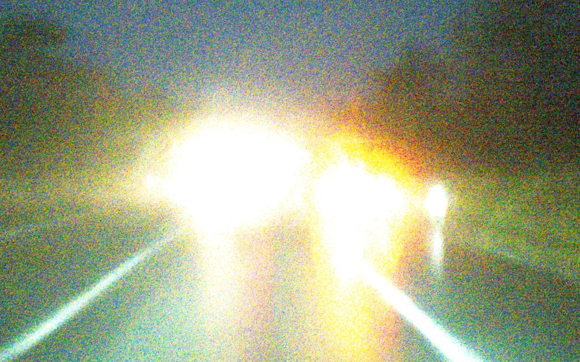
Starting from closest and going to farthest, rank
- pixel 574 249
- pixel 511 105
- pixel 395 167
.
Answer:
pixel 574 249 → pixel 395 167 → pixel 511 105

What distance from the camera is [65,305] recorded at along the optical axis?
837 cm

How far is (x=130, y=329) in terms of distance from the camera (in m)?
7.38

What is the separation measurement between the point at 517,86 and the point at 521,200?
4857mm

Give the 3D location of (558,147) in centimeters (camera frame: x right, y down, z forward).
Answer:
(1028, -124, 2931)

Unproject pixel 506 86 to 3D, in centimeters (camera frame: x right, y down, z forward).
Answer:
(885, -370, 3132)

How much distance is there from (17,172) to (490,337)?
137 ft

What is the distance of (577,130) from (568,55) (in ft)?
8.59

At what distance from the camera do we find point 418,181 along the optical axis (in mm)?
27122

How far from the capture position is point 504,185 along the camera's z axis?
113ft

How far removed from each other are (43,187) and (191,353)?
4147 centimetres

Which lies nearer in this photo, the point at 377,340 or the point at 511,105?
the point at 377,340

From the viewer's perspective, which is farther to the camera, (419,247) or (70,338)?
(419,247)

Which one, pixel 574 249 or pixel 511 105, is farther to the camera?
pixel 511 105

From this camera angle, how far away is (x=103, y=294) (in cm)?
971

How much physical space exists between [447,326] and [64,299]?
4136mm

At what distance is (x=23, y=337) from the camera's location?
7.08 meters

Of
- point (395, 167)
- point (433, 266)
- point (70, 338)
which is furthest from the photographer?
point (433, 266)

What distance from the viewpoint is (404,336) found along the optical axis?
735cm

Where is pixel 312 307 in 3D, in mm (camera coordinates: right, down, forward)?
(250, 1365, 8671)

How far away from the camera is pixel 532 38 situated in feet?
93.5

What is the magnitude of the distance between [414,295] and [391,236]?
623 inches

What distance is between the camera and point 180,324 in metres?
7.47
